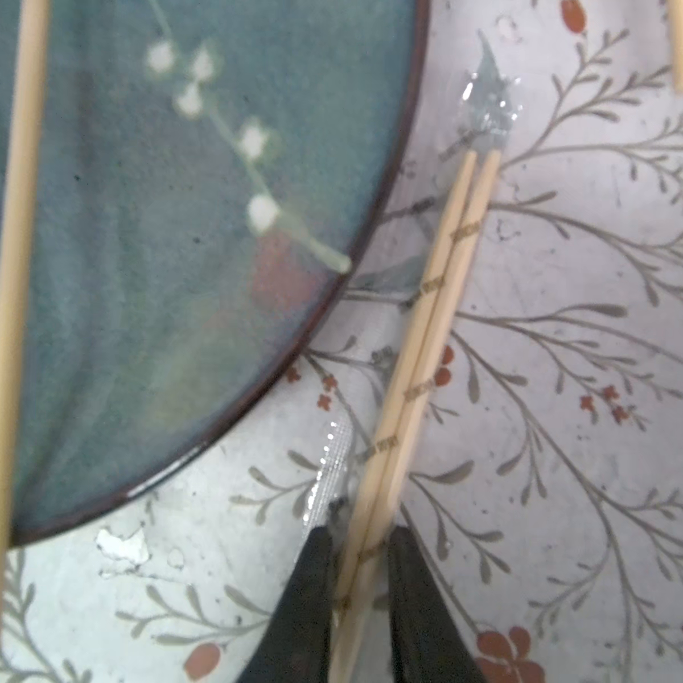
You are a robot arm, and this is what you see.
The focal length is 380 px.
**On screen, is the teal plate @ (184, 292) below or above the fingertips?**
Above.

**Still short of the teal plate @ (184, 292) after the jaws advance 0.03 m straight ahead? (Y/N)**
N.

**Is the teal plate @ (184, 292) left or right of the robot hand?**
Left.

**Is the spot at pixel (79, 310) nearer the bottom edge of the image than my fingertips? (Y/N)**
N.

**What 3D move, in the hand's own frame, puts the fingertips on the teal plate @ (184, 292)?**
0.041 m to the left, then 0.057 m up, then 0.019 m forward.

